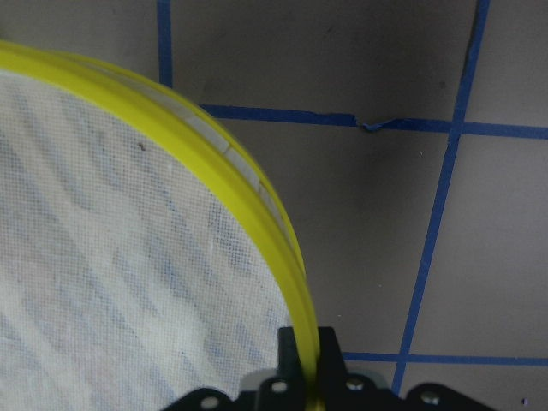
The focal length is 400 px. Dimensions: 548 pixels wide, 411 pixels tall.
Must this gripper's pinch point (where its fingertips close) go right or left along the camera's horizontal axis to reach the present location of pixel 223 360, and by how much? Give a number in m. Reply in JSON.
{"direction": "left", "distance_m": 0.033}

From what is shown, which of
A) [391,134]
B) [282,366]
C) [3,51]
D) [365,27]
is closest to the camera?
[3,51]

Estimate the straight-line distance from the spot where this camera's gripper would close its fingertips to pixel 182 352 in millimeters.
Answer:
51

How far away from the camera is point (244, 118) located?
12.60 inches

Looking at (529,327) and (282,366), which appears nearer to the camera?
(282,366)

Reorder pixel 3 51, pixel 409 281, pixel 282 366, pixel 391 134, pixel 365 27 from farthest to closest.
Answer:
pixel 409 281 > pixel 391 134 > pixel 365 27 > pixel 282 366 > pixel 3 51

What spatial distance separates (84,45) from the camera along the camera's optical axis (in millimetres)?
298

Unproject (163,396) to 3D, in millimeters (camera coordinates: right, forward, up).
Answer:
(-49, 172, -83)

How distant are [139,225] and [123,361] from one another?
6.6 centimetres

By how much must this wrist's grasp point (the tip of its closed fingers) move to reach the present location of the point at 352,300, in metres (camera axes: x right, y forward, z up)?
(0.062, 0.224, -0.034)

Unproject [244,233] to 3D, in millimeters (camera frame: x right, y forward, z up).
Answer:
(-11, 139, -10)

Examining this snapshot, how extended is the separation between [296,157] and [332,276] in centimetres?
11.9

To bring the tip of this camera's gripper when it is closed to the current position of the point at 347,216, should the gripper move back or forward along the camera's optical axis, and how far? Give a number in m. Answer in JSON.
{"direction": "forward", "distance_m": 0.193}

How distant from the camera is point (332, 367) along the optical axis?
0.409 ft

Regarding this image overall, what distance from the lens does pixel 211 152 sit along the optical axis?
0.337 feet

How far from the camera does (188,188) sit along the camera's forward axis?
0.137 meters

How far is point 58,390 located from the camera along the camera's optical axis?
0.176 meters

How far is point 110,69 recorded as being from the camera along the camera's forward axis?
0.126 meters

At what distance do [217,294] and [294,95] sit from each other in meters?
0.206

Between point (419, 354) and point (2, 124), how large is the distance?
409mm

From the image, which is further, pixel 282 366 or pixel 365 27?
pixel 365 27

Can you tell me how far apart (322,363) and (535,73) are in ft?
1.013

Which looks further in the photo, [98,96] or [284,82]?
[284,82]

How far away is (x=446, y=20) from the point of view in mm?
299

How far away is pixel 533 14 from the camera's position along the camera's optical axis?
0.299m

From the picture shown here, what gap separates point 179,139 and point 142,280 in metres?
0.080

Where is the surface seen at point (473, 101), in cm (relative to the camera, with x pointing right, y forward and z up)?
(16.0, 32.1, 8.4)
